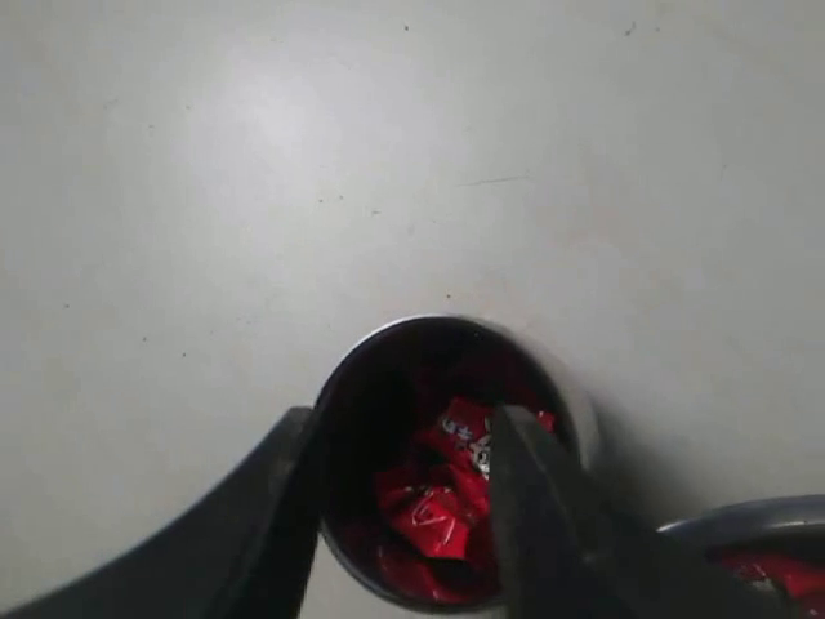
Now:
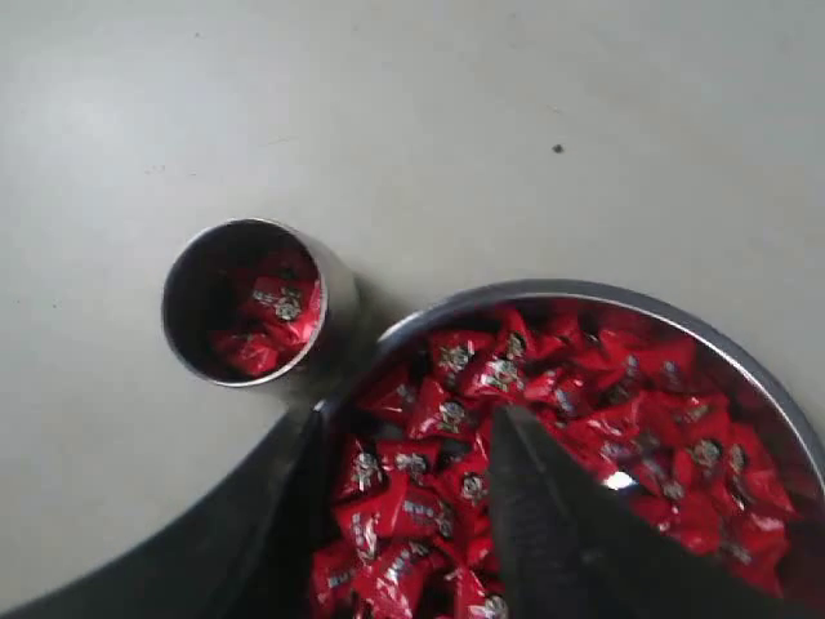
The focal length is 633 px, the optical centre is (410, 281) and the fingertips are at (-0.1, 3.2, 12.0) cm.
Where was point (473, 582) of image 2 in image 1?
out of view
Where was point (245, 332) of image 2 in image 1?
[423, 480]
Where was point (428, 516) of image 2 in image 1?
out of view
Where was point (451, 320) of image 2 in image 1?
[770, 538]
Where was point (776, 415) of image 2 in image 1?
out of view
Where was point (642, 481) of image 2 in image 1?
out of view
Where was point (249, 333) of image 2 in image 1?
[428, 484]
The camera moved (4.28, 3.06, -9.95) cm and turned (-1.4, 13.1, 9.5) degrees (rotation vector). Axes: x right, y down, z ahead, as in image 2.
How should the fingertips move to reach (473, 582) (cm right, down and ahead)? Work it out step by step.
Same point in image 1: out of view, so can't triangulate
Depth ~ 27.2 cm
Right of the camera = (x - centre x) * depth / focal length = (473 - 410) * 27.2 / 633 = 2.7 cm
Down from the camera = (y - centre y) * depth / focal length = (582 - 281) * 27.2 / 633 = 12.9 cm
Offset = (right, down, depth) - fingertips = (2.7, 12.9, 27.2) - (-0.1, 3.2, 12.0) = (2.8, 9.7, 15.2) cm
Between the fingers? no
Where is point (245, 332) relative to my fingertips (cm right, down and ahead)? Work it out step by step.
Same point in image 1: (423, 480)
Lens distortion: small
Without the rotation = (423, 480) rotated by (1.4, -13.1, -9.5) degrees = (310, 473)
Disparity in y = 473 - 332 = 141 px
Pixels from centre = 473 - 281 = 192 px
Depth = (focal length * move down - pixels from centre * move ahead) / disparity = (633 * 3.06 - 192 * (-9.95)) / 141 = (1936.98 - (-1910.4)) / 141 = 3847.38 / 141 = 27.3 cm
Right of the camera = (x - centre x) * depth / focal length = (245 - 410) * 27.3 / 633 = -7.1 cm
Down from the camera = (y - centre y) * depth / focal length = (332 - 281) * 27.3 / 633 = 2.2 cm
Offset = (right, down, depth) - fingertips = (-7.1, 2.2, 27.3) - (-0.1, 3.2, 12.0) = (-7.0, -1.0, 15.3) cm
Between the fingers? no
